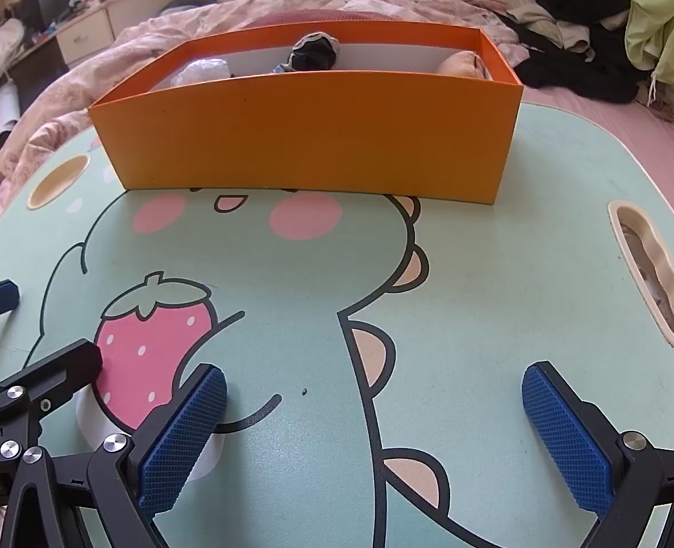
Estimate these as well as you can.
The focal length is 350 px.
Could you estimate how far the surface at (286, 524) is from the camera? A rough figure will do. 9 cm from the camera.
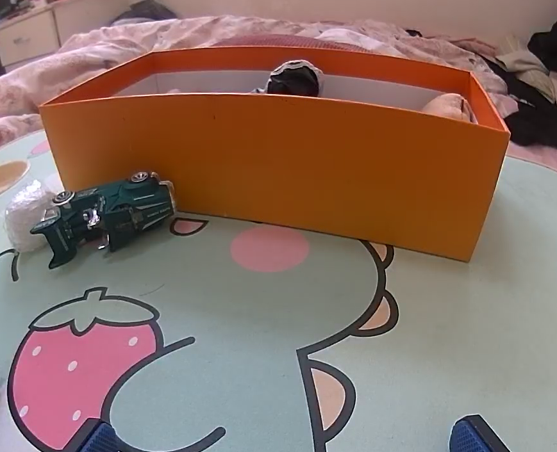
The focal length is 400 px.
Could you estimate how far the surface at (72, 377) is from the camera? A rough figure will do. 12 cm from the camera.
